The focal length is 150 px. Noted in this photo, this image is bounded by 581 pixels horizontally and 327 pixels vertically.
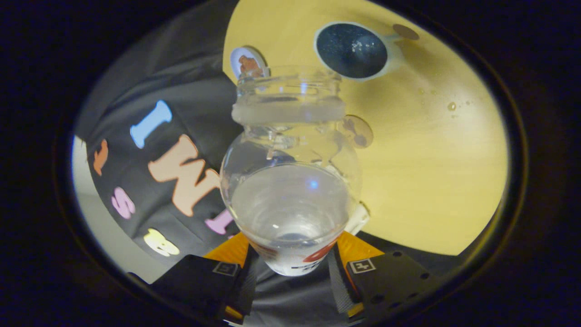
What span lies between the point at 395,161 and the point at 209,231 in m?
0.84

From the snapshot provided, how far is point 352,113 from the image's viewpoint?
0.828ft

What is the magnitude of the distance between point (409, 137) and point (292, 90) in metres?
0.23

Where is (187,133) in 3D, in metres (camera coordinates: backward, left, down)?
(-0.552, 0.502, -0.195)

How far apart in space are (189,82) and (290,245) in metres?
0.89

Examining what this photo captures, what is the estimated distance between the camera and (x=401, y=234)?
0.37m

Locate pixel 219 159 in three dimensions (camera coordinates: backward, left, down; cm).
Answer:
(-62.9, 34.3, -5.2)

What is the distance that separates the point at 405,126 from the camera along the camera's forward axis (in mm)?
180

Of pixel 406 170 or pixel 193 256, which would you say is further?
pixel 406 170

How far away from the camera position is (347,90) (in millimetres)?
219

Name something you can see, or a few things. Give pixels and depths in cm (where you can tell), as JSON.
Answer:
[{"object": "cup", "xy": [352, 51]}, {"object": "bottle", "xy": [291, 181], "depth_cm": 6.3}, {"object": "bench", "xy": [431, 173]}, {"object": "coaster", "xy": [247, 64], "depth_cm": 30.3}]

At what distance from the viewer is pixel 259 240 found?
0.222 feet

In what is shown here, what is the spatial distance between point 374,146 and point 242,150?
27.2cm

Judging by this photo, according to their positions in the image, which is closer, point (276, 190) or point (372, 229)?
point (276, 190)

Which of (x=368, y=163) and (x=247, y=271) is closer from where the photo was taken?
(x=247, y=271)

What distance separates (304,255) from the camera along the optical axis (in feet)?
0.24

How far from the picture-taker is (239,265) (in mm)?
69

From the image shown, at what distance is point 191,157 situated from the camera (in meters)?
0.57
